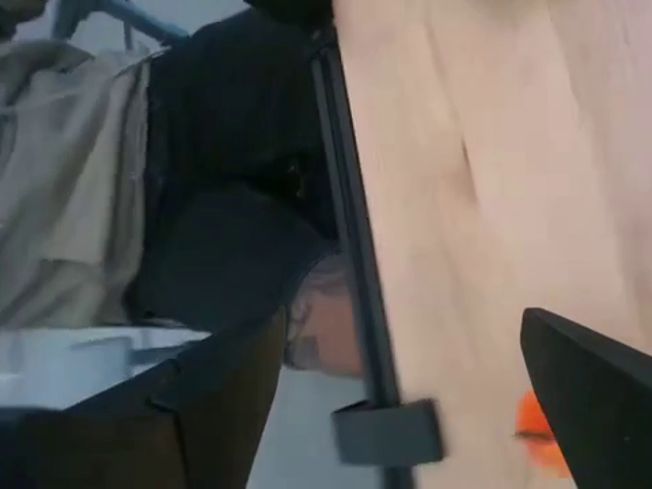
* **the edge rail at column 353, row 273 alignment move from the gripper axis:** 1.8 centimetres left, 3.6 centimetres down
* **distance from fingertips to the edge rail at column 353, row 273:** 12.0 centimetres
